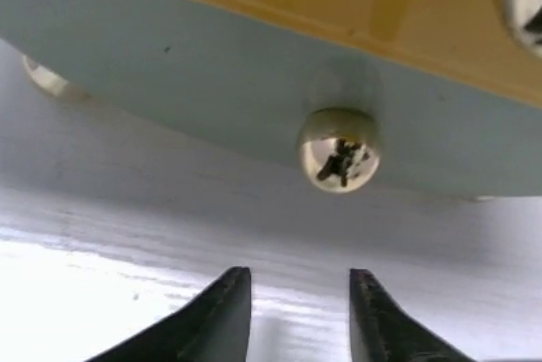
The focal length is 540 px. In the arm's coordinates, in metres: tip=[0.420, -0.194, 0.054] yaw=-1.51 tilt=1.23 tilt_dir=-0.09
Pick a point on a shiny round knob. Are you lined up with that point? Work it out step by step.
Shiny round knob: at (337, 142)
Where the gripper would land, going straight down: (257, 301)
Error right in the picture ≈ -0.002 m
Error up in the picture ≈ 0.026 m
Picture right, in the arm's axes = (cos(yaw), sin(yaw)) = (cos(-1.51), sin(-1.51)) = (0.061, -0.998)
Picture up, in the arm's axes = (-sin(yaw), cos(yaw)) = (0.998, 0.061)
Move = error right × picture right + error up × picture up = -0.002 × (0.061, -0.998) + 0.026 × (0.998, 0.061) = (0.026, 0.004) m
Target = tip + move = (0.420, -0.194) + (0.026, 0.004) = (0.446, -0.190) m
Length of the move = √(0.026² + 0.004²) = 0.026 m
Lined up (within 0.02 m)? 0.026 ≥ 0.02, so no
